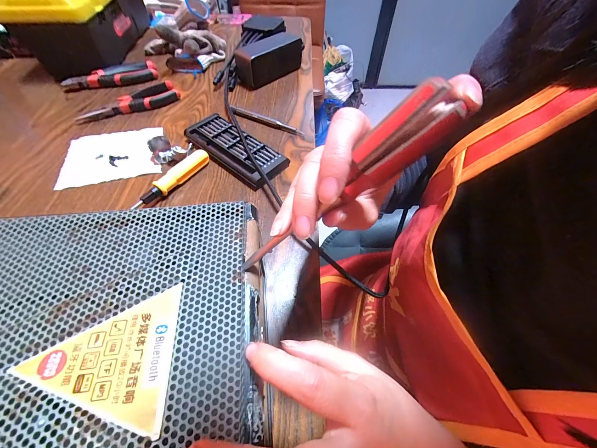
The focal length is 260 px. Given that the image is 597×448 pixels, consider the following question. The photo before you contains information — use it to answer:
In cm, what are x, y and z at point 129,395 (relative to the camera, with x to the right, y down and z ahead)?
(-7.9, 8.1, 12.1)

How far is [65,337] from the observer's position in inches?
5.35

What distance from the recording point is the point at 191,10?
518 mm

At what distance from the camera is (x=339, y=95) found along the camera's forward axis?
1.487 meters

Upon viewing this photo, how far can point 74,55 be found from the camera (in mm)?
465

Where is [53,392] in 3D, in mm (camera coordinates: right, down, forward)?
(-115, 79, 121)

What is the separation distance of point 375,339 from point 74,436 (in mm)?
288

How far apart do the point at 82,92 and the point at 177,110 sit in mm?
178

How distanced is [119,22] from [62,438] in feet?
2.264

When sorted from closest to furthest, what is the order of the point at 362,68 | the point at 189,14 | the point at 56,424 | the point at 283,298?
the point at 56,424
the point at 283,298
the point at 189,14
the point at 362,68

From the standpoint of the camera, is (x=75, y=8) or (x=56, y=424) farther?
(x=75, y=8)

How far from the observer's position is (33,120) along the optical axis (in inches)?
16.03

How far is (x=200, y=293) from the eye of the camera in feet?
0.528

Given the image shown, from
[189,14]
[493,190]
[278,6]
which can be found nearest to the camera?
[493,190]

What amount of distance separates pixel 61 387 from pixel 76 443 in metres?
0.027

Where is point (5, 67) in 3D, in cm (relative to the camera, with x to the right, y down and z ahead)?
(-56.1, -30.1, 49.3)

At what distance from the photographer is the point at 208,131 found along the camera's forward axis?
0.385m

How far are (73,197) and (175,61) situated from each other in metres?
0.338

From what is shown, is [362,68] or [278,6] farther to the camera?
[362,68]

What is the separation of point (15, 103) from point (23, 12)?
0.470 feet

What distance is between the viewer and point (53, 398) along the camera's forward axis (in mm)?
119

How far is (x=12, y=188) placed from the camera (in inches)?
12.87

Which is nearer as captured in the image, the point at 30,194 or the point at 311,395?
the point at 311,395
